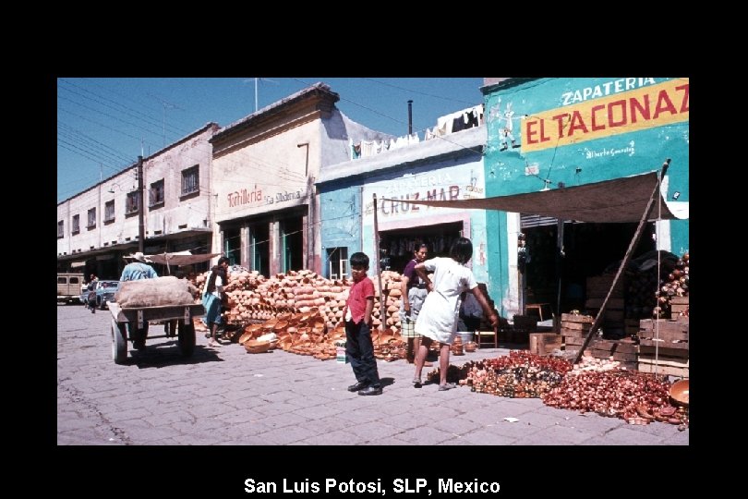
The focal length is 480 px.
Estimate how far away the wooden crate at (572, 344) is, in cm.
659.4
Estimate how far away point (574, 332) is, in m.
6.543
